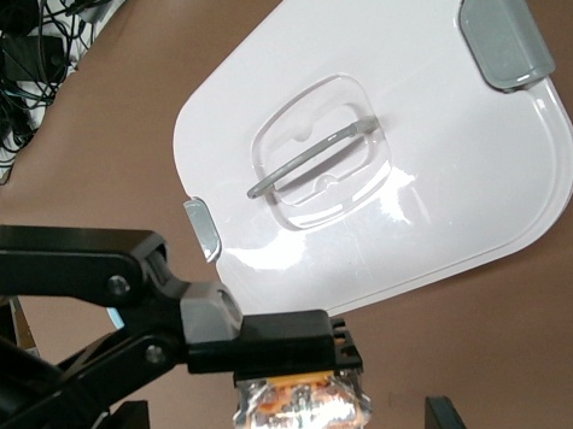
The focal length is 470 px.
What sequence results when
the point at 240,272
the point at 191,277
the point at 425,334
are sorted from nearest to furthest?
the point at 240,272 → the point at 425,334 → the point at 191,277

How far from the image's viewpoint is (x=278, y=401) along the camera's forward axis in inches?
7.29

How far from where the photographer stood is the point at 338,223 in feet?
1.19

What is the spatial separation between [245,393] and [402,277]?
17.8 cm

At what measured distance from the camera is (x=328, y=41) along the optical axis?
1.120ft

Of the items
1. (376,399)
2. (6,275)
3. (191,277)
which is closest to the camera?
(6,275)

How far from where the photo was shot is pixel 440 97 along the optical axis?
292 millimetres

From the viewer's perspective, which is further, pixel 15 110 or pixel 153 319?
pixel 15 110

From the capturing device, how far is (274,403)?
0.607ft

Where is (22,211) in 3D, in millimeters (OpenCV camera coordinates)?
(-613, -6, 1125)

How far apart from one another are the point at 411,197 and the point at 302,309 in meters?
0.14

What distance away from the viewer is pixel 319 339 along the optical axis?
18.5 centimetres

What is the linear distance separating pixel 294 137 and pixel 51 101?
749 mm

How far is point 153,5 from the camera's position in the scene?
2.271 ft

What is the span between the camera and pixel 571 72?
14.41 inches

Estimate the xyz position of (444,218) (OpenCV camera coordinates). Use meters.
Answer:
(0.106, 0.003, 0.305)

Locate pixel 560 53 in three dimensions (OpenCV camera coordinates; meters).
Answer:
(0.223, -0.131, 0.369)

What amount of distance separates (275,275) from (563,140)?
24.7 centimetres

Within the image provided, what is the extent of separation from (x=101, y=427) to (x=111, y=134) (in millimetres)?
759

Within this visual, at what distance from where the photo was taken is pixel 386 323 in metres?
0.52

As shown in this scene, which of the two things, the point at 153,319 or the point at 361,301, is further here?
the point at 361,301

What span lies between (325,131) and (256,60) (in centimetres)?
8.8
